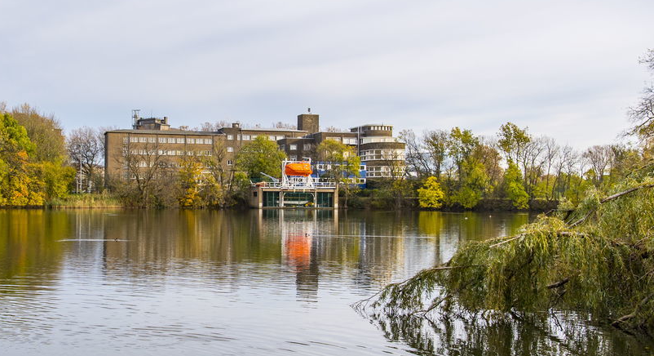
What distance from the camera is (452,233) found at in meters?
47.4

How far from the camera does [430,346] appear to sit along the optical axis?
12636mm

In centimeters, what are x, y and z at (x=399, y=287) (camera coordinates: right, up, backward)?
(154, -240, -1519)

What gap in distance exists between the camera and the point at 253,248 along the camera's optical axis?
32.1 m

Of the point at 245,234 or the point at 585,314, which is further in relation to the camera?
the point at 245,234

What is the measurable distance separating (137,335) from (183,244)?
817 inches

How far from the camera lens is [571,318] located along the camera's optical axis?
1572cm

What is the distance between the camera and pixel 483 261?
543 inches

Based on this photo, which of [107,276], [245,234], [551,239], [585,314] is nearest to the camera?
[551,239]

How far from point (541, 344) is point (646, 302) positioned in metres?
1.92

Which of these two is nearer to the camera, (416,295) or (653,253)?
(653,253)

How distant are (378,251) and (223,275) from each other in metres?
11.9

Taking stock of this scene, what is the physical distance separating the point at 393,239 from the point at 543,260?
2682 cm

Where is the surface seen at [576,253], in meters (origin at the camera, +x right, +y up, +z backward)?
(4.45, -1.36, -12.94)

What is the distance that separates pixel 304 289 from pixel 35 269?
9.12 m

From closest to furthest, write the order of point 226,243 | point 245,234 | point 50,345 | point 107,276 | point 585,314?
point 50,345
point 585,314
point 107,276
point 226,243
point 245,234

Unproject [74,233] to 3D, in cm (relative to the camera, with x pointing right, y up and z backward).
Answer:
(-1450, -323, -3745)

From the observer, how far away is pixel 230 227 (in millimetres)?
49999

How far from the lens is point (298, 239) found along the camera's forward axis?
1528 inches

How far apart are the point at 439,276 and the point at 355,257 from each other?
14646mm

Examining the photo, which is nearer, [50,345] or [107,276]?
[50,345]

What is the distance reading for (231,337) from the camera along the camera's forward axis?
41.5ft

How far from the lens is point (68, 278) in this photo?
762 inches
